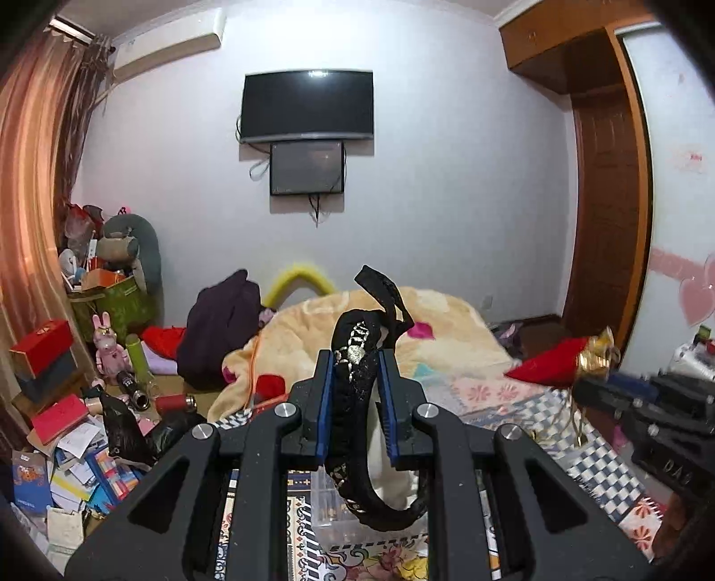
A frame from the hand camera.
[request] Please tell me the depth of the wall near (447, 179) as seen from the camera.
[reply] about 1.54 m
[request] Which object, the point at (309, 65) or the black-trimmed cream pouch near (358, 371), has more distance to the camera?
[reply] the point at (309, 65)
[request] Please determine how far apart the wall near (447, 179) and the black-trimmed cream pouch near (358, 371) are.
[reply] about 1.68 m
